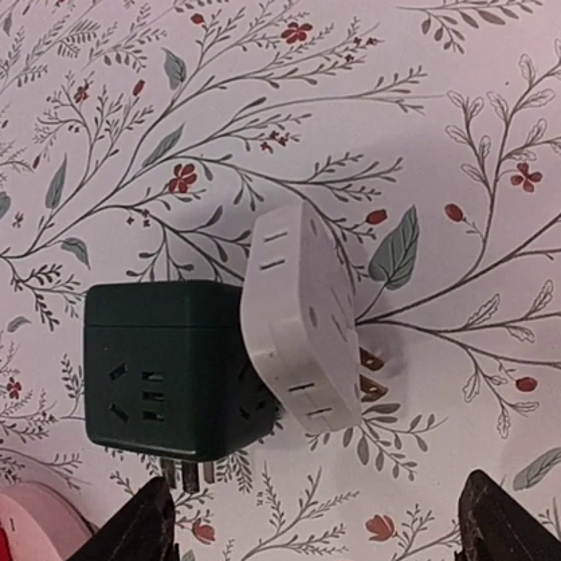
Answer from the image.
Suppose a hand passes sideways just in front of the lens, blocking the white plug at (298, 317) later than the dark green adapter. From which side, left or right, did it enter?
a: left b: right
a: left
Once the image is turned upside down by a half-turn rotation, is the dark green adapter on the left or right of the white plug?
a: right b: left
a: right
